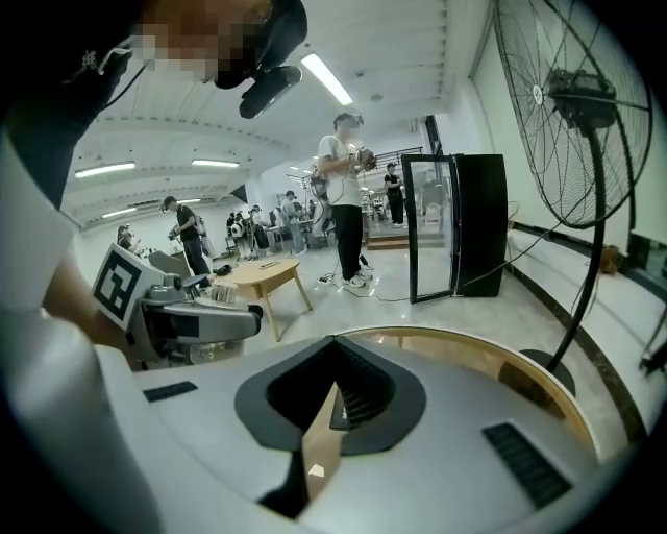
depth of the point at x=274, y=154
Round it.

3.59 meters from the camera.

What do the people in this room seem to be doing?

Recording handling demonstrations with hand-held grippers

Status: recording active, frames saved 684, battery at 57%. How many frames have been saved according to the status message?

The status message says 684 frames have been saved.

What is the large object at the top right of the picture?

A standing fan

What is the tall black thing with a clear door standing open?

It is a black cabinet with a glass door.

The point at x=455, y=260 or the point at x=197, y=187: which one is nearer the camera?

I'd say the point at x=455, y=260.

What's the camera depth reading for the point at x=453, y=291? Round it.

Roughly 1.09 meters from the viewpoint.

Along the viewing direction, how far away is the point at x=235, y=207? Round it.

About 4.82 meters from the camera.

